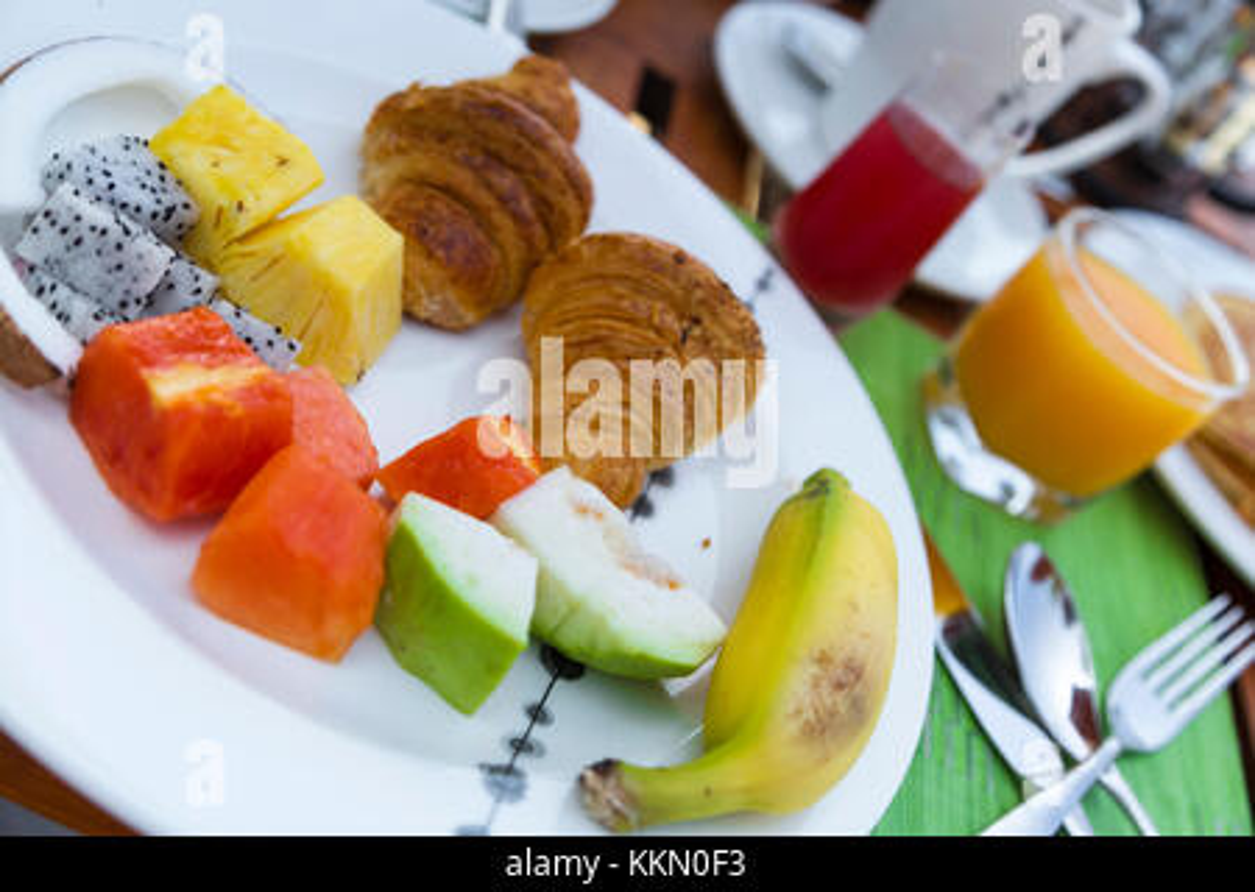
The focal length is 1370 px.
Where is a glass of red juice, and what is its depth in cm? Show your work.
Position in the image: (899, 188)
Edges: (804, 291), (991, 90)
Apparent size = √((991 - 804)² + (291 - 90)²) = 275 px
True size ≈ 10.4 cm
Depth = focal length · true size / apparent size = 1370 · 10.4 / 275 = 51.8 cm
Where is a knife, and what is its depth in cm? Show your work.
Position in the image: (994, 689)
Edges: (924, 536), (1075, 834)
Apparent size = √((1075 - 924)² + (834 - 536)²) = 334 px
True size ≈ 10.8 cm
Depth = focal length · true size / apparent size = 1370 · 10.8 / 334 = 44.3 cm
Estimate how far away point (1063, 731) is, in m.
0.444
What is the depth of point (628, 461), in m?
0.416
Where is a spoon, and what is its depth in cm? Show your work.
Position in the image: (1061, 667)
Edges: (1016, 550), (1144, 834)
Apparent size = √((1144 - 1016)² + (834 - 550)²) = 312 px
True size ≈ 10.6 cm
Depth = focal length · true size / apparent size = 1370 · 10.6 / 312 = 46.5 cm
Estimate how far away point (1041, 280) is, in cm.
51.3
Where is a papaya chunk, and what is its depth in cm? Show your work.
Position in the image: (179, 413)
Edges: (79, 372), (274, 452)
Apparent size = √((274 - 79)² + (452 - 372)²) = 211 px
True size ≈ 5.1 cm
Depth = focal length · true size / apparent size = 1370 · 5.1 / 211 = 33.1 cm
